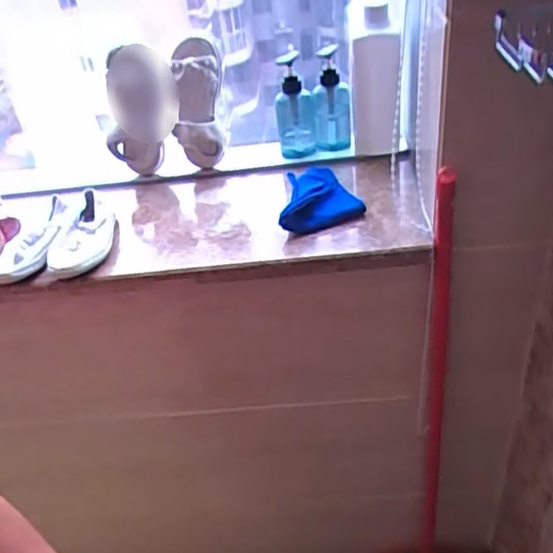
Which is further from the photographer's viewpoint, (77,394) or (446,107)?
(77,394)

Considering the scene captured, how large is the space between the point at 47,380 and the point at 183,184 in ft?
1.270

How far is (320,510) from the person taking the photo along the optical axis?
1.156m

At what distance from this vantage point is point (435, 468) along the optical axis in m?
1.078

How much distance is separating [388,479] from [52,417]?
624 millimetres

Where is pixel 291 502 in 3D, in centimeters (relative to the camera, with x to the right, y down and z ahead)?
(3.0, 45.1, 113.8)

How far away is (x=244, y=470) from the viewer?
1.082 meters

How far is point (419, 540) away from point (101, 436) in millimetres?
692

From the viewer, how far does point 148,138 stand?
2.832 ft

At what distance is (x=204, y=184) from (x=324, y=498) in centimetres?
64.9

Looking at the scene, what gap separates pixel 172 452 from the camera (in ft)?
3.428

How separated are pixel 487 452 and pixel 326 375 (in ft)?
1.054

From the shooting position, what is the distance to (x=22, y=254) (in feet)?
2.575

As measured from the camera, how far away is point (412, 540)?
1201 mm

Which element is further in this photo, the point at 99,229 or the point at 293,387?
the point at 293,387

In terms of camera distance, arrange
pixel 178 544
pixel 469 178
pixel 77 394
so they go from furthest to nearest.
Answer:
pixel 178 544 > pixel 77 394 > pixel 469 178

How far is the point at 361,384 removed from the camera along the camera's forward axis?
953mm

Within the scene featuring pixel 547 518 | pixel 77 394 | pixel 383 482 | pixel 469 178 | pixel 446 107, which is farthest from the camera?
pixel 383 482

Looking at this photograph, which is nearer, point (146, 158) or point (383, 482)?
point (146, 158)

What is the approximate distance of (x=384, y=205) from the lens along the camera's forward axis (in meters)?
0.835

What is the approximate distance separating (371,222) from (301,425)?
404 millimetres

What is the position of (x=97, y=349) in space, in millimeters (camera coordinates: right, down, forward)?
(-268, 110, 872)

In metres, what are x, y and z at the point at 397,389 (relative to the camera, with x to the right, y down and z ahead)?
(0.201, 0.187, 0.951)
